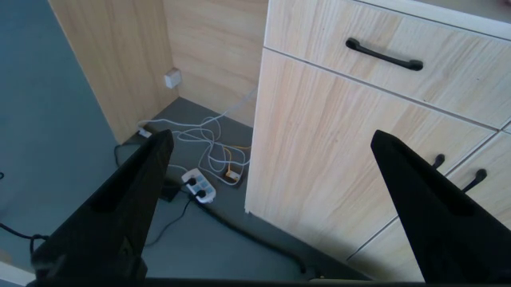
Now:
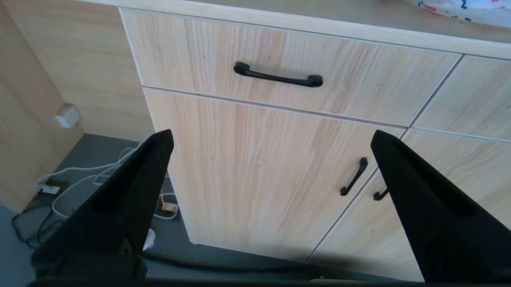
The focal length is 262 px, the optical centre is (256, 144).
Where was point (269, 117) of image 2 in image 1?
[361, 94]
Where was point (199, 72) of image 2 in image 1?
[314, 42]
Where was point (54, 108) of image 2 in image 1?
[165, 69]
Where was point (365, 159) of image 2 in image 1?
[442, 155]
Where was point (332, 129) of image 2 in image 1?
[418, 117]
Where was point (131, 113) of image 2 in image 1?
[222, 86]
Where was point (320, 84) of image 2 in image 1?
[420, 68]
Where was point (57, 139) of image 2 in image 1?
[160, 95]
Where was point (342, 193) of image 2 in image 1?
hidden
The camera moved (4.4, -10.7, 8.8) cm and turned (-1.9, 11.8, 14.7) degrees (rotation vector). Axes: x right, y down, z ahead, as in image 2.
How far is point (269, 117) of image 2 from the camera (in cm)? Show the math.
In image 1: (361, 94)
Lens distortion: small
With the camera's turn undone = (361, 94) rotated by (1.9, -11.8, -14.7) degrees = (287, 71)
Shift in y = 71 - 117 = -46 px
Pixels from centre = 71 - 144 = -73 px
Depth = (focal length × move down - pixels from centre × move ahead) / shift = (262 × (-10.7) - (-73) × 8.8) / (-46) = (-2803.4 - (-642.4)) / (-46) = -2161 / (-46) = 47.0 cm
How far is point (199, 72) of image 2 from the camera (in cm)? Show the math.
In image 1: (314, 42)
Lens distortion: small
With the camera's turn undone = (314, 42) rotated by (1.9, -11.8, -14.7) degrees = (231, 29)
Shift in y = 29 - 72 = -43 px
Pixels from centre = 29 - 144 = -115 px
Depth = (focal length × move down - pixels from centre × move ahead) / shift = (262 × (-10.7) - (-115) × 8.8) / (-43) = (-2803.4 - (-1012)) / (-43) = -1791.4 / (-43) = 41.7 cm
